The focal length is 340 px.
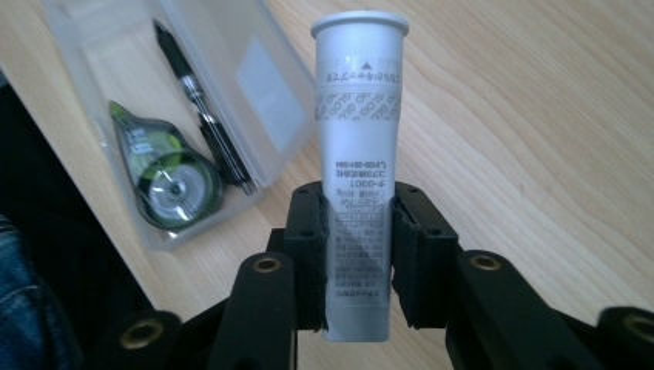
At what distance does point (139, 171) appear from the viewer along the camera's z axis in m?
0.20

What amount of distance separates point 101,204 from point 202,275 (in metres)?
0.08

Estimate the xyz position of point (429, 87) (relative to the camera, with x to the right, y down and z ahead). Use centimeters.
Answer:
(7.2, -6.8, 23.2)

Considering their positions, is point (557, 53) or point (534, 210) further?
point (557, 53)

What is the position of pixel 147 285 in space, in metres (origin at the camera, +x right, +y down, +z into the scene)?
(-0.106, 0.060, 0.197)

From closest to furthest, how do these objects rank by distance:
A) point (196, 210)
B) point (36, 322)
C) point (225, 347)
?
point (225, 347), point (196, 210), point (36, 322)

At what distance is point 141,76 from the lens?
0.23 meters

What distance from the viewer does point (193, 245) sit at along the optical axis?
0.20 m

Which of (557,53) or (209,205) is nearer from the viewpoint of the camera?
(209,205)

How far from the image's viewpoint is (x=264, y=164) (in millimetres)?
217

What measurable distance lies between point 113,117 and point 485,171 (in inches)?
9.43

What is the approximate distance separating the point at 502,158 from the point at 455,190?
3.9 cm

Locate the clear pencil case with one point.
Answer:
(193, 99)

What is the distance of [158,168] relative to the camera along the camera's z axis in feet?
0.66

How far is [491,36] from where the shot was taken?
244 millimetres

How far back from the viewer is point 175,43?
23.1cm

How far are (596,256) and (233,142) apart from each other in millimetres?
238

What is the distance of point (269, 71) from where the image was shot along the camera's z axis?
0.23m

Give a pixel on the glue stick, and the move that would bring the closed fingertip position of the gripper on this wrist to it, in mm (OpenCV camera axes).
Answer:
(358, 154), offset (-1, -14, -27)
